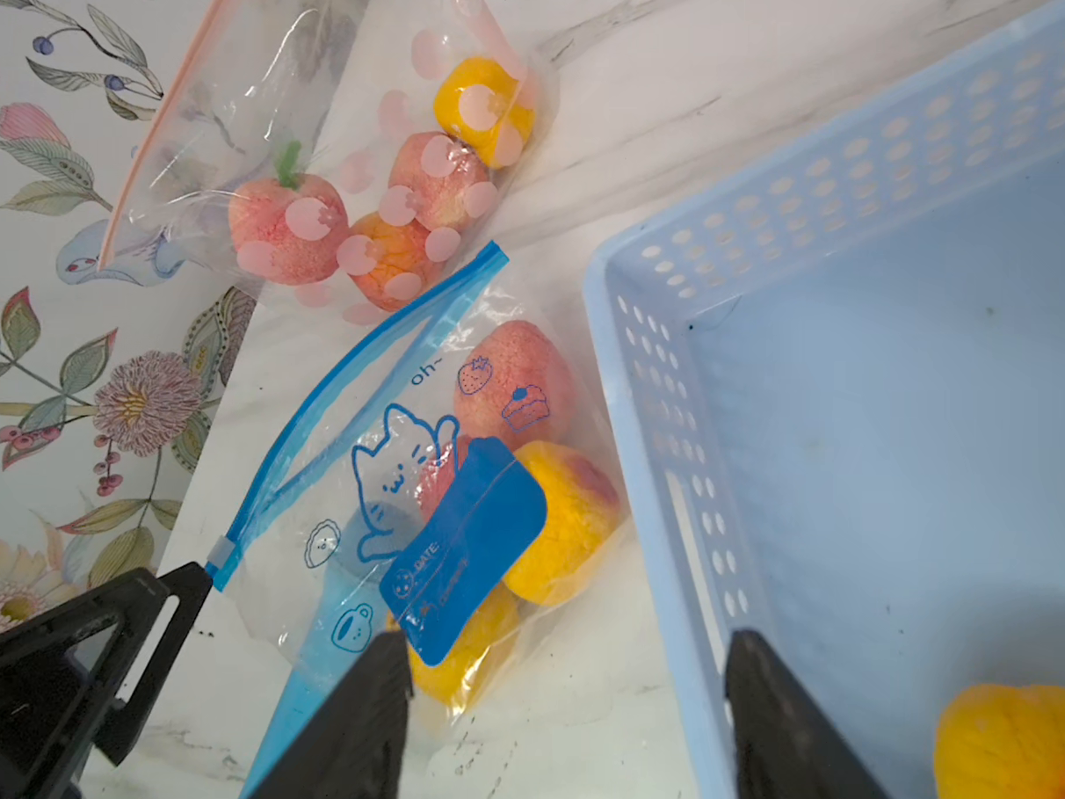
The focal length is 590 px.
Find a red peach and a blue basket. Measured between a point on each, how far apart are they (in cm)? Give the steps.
Red peach: pixel (513, 393), depth ≈ 28.8 cm
Blue basket: pixel (1011, 364), depth ≈ 23.6 cm
Offset in the image plane ≈ 20.4 cm
Depth offset = 28.8 - 23.6 = 5.2 cm
Distance = √(offset in the image plane² + depth offset²) = √(20.4² + 5.2²) = 21.1 cm
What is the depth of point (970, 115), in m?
0.22
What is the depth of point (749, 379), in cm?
28.8
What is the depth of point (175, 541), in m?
0.51
